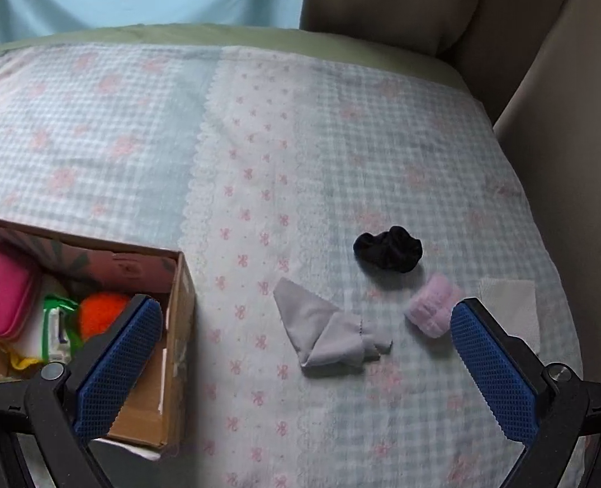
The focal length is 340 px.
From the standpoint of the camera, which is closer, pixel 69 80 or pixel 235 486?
pixel 235 486

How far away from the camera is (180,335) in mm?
278

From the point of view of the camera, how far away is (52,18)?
2.276 feet

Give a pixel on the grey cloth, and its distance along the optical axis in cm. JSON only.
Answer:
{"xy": [327, 335], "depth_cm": 35.8}

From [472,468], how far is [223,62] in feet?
2.344

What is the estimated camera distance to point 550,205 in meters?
0.605

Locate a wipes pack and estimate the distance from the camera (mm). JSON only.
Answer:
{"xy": [56, 329], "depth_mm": 260}

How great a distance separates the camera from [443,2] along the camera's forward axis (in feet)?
1.761

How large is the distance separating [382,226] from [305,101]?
9.76 inches

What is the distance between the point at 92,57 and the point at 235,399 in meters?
0.647

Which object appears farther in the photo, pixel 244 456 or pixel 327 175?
pixel 327 175

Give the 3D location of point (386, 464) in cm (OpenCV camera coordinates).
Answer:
(8.6, 23.4, 29.9)

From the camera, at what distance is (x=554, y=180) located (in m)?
0.587

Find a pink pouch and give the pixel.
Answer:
(3, 295)

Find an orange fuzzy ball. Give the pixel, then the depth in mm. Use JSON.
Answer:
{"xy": [101, 315], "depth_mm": 279}

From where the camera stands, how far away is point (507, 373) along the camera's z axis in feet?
0.240

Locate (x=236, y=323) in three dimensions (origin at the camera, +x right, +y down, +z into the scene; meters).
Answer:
(-0.068, 0.086, 0.359)

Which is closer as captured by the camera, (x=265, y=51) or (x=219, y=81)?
(x=219, y=81)

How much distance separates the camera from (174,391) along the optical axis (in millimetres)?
251

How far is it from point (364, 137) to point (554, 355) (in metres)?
0.436

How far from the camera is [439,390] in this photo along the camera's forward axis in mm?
342
